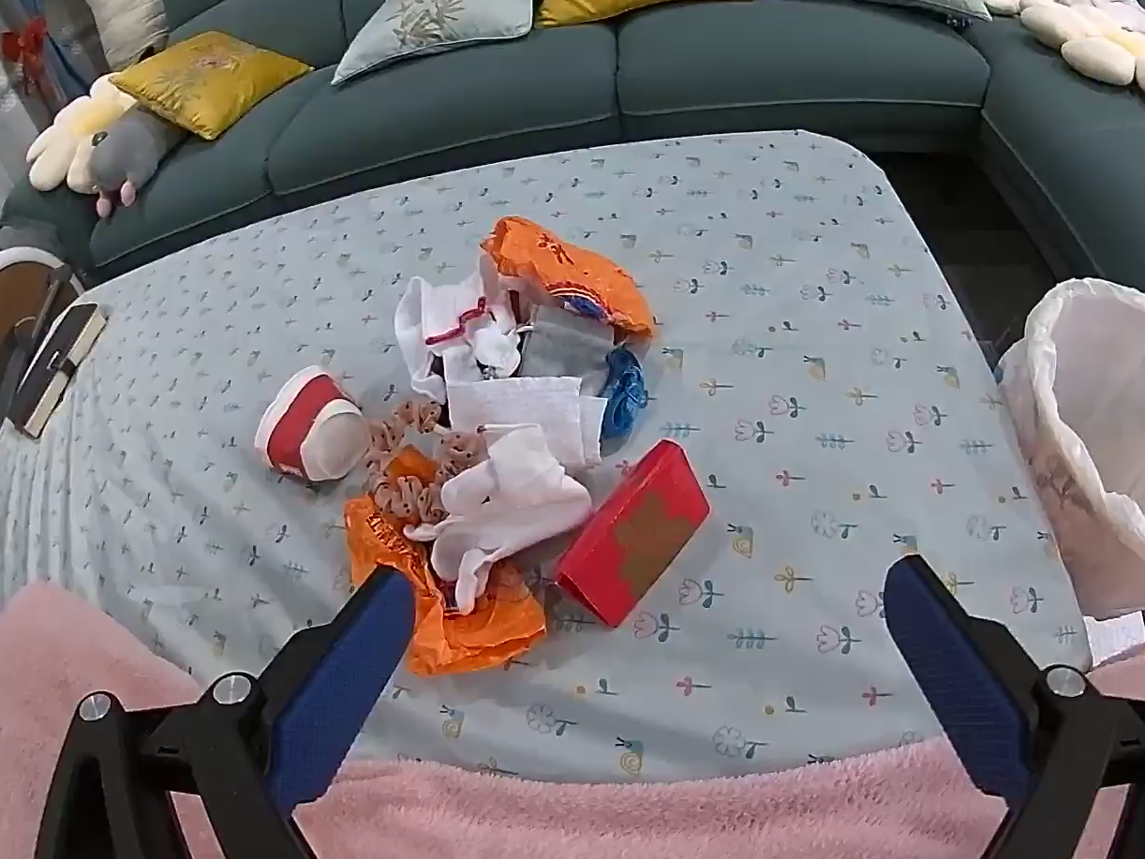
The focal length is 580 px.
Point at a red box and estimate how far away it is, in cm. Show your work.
Location: (639, 532)
Opposite edges: (579, 602), (690, 466)
Span in the image = √((690 - 579)² + (602 - 466)²) = 176 px
Actual span ≈ 9.4 cm
Depth = focal length × actual span / span in the image = 580 × 9.4 / 176 = 31.0 cm
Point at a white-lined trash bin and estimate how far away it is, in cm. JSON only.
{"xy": [1131, 434], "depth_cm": 41.5}
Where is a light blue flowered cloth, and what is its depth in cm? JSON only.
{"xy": [812, 349], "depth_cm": 39.4}
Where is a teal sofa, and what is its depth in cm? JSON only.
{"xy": [737, 68], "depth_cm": 85.4}
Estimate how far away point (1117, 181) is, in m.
0.578
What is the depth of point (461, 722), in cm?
26.8
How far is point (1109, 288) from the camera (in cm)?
36.5
